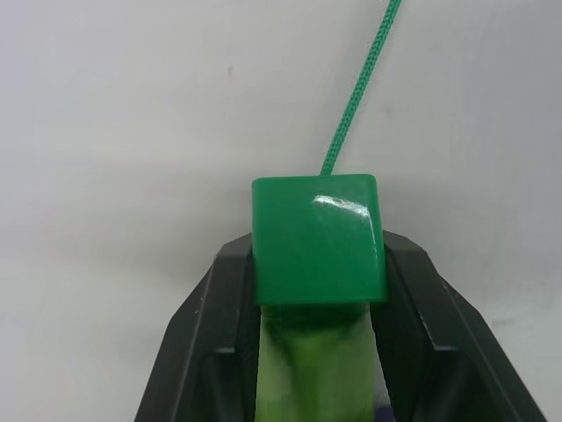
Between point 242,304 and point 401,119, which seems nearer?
point 242,304

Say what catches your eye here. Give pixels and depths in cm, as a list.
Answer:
- light green block (307, 373): 8.4 cm
- dark green block (318, 238): 7.4 cm

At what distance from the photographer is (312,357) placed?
3.34 inches

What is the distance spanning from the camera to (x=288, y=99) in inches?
4.51

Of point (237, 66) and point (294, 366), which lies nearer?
point (294, 366)

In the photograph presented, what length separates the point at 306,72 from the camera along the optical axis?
0.113 meters

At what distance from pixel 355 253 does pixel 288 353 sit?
32mm

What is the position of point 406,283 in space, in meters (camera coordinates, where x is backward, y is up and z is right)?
(-0.065, -0.014, 0.024)

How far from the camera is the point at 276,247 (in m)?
0.075

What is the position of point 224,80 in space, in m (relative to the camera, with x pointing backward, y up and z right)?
(-0.121, 0.046, -0.020)

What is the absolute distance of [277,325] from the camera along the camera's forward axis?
0.087 meters

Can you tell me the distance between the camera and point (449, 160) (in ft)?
0.341

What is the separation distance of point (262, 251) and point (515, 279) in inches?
3.08

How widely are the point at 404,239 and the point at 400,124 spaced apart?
0.043m

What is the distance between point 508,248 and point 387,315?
54 mm

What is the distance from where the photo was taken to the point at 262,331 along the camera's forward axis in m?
0.088

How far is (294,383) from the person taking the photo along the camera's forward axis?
0.277 feet

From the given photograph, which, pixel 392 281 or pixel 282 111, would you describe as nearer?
pixel 392 281
